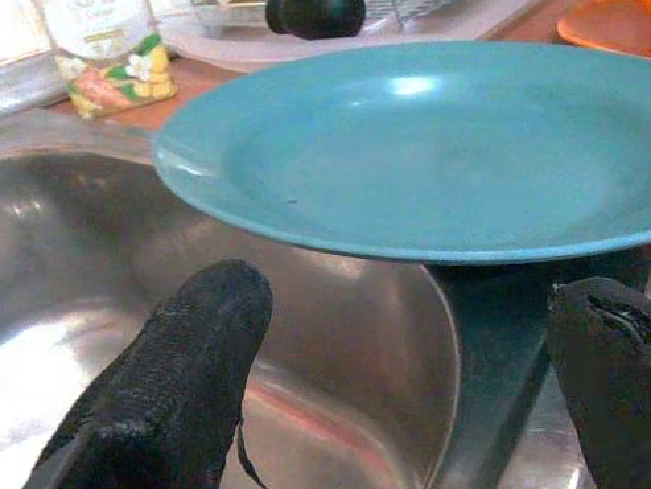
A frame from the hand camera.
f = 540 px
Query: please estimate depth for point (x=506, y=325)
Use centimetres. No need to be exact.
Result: 16 cm
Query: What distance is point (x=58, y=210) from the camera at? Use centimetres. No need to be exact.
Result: 37 cm
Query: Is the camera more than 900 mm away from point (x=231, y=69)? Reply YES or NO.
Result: NO
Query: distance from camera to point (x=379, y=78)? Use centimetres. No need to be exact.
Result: 30 cm
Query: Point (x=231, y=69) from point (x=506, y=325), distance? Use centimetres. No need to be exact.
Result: 34 cm
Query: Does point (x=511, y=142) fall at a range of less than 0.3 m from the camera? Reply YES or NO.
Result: YES
